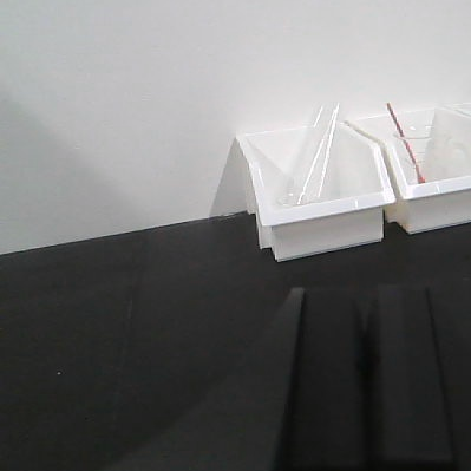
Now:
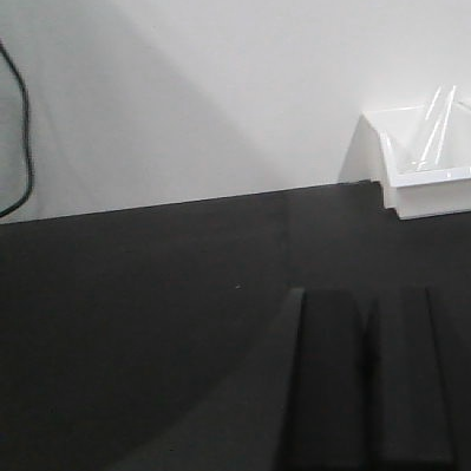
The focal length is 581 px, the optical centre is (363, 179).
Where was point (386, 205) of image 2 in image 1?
[261, 245]
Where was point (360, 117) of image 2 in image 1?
[233, 141]
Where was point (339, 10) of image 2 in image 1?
[200, 20]
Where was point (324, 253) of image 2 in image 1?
[180, 312]
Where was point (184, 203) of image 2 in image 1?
[18, 252]
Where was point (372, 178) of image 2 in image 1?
[249, 210]
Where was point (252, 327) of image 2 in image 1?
[69, 432]
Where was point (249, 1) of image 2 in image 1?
[88, 10]
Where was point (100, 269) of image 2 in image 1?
out of view
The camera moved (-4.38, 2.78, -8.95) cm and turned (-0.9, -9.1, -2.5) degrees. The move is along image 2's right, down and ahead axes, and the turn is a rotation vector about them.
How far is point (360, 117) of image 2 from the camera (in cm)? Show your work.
In image 1: (233, 141)
Lens distortion: small
With the camera's turn undone = (233, 141) rotated by (0.9, 9.1, 2.5) degrees = (329, 129)
Shift in x = 329 - 360 = -31 px
Pixels from centre = 329 - 363 = -34 px
Depth = (focal length · move right - pixels from centre · move ahead) / shift = (581 · (-4.38) - (-34) · (-8.95)) / (-31) = (-2544.78 - 304.3) / (-31) = -2849.08 / (-31) = 91.9 cm
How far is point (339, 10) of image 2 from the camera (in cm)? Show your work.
In image 1: (200, 20)
Lens distortion: small
With the camera's turn undone = (200, 20) rotated by (0.9, 9.1, 2.5) degrees = (303, 10)
Shift in x = 303 - 339 = -36 px
Pixels from centre = 303 - 363 = -60 px
Depth = (focal length · move right - pixels from centre · move ahead) / shift = (581 · (-4.38) - (-60) · (-8.95)) / (-36) = (-2544.78 - 537) / (-36) = -3081.78 / (-36) = 85.6 cm
